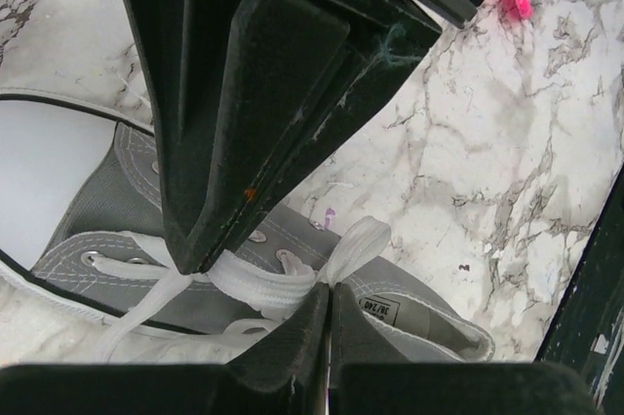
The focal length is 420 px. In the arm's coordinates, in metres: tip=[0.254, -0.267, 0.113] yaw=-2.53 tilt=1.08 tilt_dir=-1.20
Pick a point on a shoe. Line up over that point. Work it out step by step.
Shoe: at (49, 180)
Going straight down, the gripper lands at: (268, 297)
Offset right in the image ≈ -0.098 m
Offset up in the image ≈ 0.043 m
Image right, in the arm's axes = (cos(yaw), sin(yaw)) = (cos(-2.53), sin(-2.53)) = (-0.819, -0.574)
Image up, in the arm's axes = (-sin(yaw), cos(yaw)) = (0.574, -0.819)
Move = offset right · image right + offset up · image up = -0.098 · (-0.819, -0.574) + 0.043 · (0.574, -0.819) = (0.105, 0.021) m
New position = tip + move = (0.254, -0.267) + (0.105, 0.021) = (0.359, -0.246) m
Length of the move = √(0.105² + 0.021²) = 0.107 m
Already lined up (within 0.02 m)? 0.107 ≥ 0.02, so no
